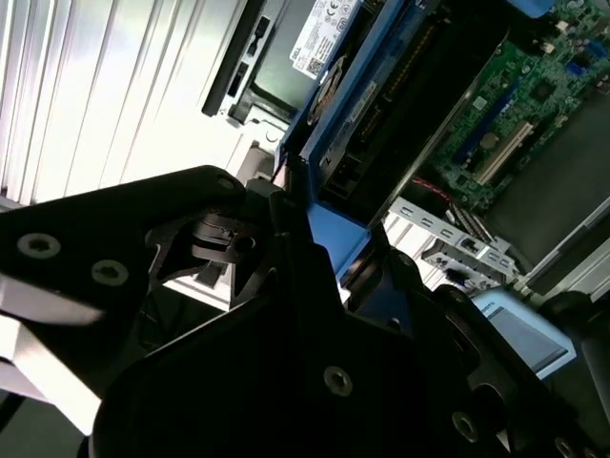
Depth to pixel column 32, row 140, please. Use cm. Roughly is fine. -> It's 48 cm away.
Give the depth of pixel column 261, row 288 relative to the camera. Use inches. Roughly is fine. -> Pixel column 261, row 288 sits about 4 in away.
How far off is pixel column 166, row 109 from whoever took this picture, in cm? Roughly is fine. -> Somewhere near 45 cm.
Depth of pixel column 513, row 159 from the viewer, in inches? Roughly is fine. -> Maybe 18 in.
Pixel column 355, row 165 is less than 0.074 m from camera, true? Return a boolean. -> False
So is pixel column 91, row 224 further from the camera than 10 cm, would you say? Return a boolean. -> False
